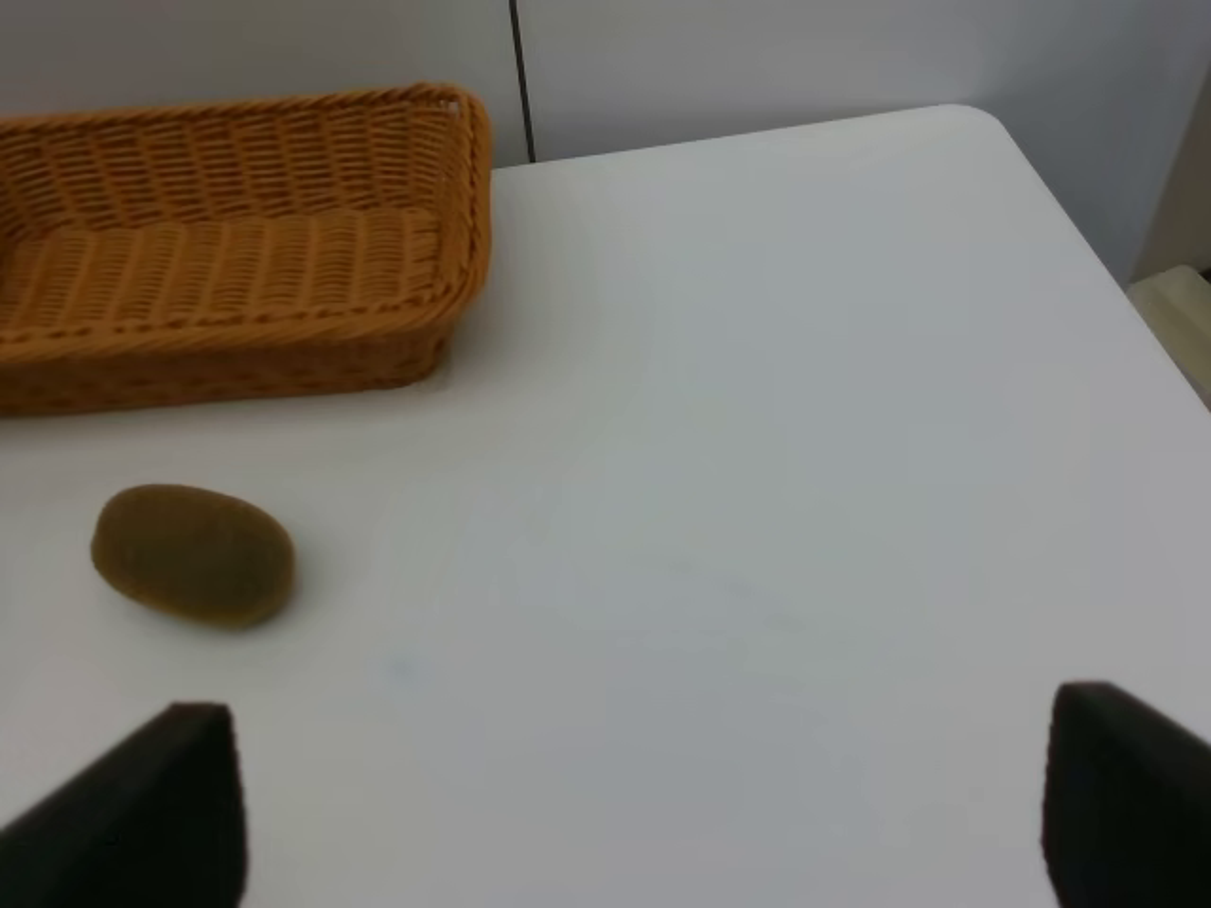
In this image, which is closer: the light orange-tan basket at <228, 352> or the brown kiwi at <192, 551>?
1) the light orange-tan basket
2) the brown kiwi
2)
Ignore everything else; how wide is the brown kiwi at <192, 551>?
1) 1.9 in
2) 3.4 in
1)
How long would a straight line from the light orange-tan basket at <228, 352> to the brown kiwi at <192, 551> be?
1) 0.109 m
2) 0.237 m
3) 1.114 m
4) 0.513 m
1)
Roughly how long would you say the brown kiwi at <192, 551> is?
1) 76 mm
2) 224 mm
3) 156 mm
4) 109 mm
1)
